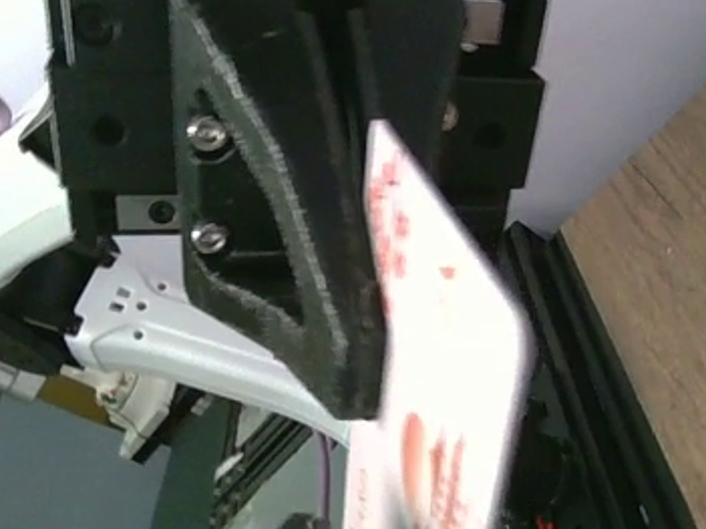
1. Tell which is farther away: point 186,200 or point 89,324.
Point 89,324
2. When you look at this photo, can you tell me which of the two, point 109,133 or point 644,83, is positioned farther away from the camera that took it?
Point 644,83
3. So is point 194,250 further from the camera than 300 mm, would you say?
No
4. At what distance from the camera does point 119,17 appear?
143 mm
